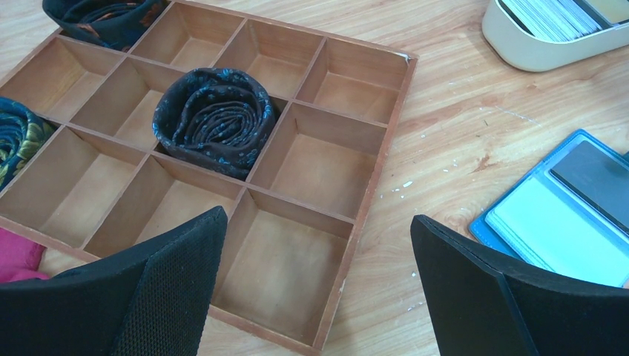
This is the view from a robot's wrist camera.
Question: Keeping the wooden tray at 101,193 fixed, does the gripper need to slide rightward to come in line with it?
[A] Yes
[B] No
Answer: B

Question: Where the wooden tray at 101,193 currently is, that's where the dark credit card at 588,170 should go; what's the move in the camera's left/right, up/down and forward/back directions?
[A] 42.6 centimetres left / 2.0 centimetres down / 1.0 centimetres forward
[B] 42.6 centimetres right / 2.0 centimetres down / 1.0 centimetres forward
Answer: A

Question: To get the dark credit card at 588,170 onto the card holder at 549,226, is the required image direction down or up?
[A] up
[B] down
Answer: B

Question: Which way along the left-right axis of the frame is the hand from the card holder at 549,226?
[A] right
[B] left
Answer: B

